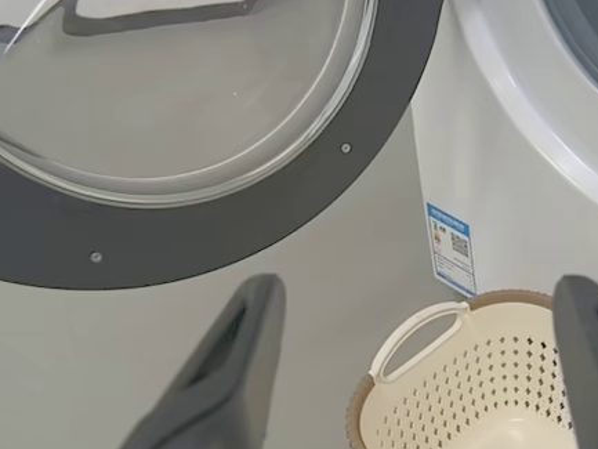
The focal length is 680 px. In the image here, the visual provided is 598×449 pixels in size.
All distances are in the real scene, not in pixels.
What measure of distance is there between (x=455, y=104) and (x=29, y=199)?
1.117ft

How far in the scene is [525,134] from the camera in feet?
1.696

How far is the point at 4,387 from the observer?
2.666ft

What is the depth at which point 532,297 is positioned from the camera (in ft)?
1.800

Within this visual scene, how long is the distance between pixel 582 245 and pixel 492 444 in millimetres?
200

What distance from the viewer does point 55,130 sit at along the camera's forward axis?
1.321 feet

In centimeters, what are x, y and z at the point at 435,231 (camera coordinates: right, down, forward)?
(14.5, 0.8, 70.9)

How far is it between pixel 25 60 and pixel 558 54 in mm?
350

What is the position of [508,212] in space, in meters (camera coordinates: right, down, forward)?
(0.188, -0.010, 0.588)

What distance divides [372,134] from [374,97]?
0.032 meters

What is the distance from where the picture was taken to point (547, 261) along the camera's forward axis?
0.575m

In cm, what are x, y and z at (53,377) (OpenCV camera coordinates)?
(-27.0, 17.0, 80.7)

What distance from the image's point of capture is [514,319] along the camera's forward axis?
1.863 ft

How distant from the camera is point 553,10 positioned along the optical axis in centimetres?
45.2

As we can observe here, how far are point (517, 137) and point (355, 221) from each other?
394 mm

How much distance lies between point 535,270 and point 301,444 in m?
0.270

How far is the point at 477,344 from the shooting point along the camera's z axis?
58.0 centimetres

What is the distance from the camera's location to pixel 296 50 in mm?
438
